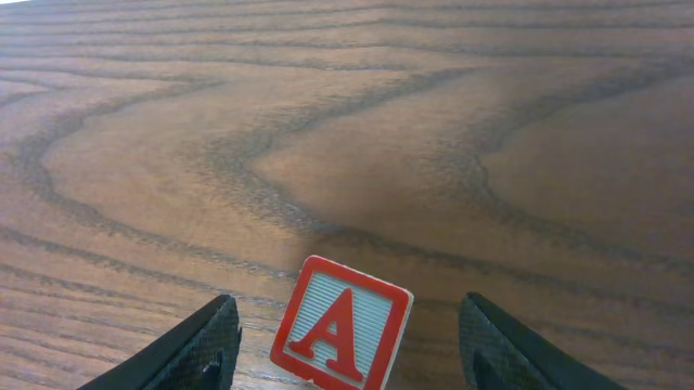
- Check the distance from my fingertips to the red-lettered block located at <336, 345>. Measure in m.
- 0.013 metres
